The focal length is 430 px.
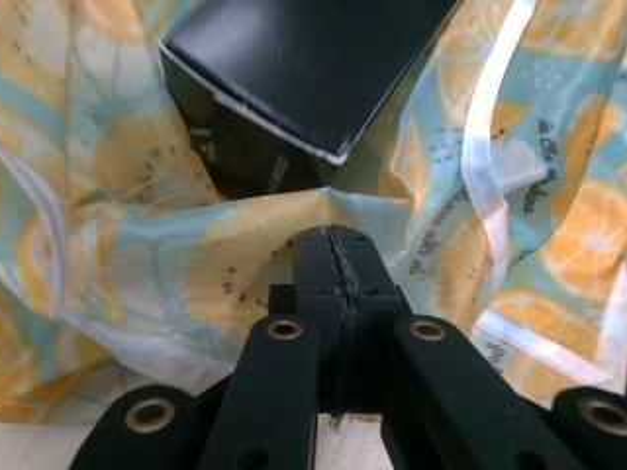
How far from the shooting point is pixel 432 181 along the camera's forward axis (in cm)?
12.6

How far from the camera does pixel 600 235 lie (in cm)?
16.1

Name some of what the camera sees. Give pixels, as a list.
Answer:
- black box [308, 59]

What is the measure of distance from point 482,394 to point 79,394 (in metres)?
0.101

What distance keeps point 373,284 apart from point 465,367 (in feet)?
0.076

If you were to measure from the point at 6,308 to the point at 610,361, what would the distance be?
182mm

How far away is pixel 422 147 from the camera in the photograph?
130 mm

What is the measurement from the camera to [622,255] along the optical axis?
0.159m

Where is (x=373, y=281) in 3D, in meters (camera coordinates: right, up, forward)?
(0.011, -0.009, 0.083)

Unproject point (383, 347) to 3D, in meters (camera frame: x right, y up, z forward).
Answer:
(0.013, -0.021, 0.078)

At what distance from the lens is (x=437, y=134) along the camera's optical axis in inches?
5.11

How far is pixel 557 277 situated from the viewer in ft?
0.500

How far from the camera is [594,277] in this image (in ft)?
0.507

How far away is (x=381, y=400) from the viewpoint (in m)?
0.081

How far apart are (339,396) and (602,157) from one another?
154 millimetres

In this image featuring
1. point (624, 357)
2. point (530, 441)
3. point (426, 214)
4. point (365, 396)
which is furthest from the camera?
point (624, 357)

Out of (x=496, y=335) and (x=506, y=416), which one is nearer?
(x=506, y=416)

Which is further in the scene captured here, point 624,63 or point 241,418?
point 624,63
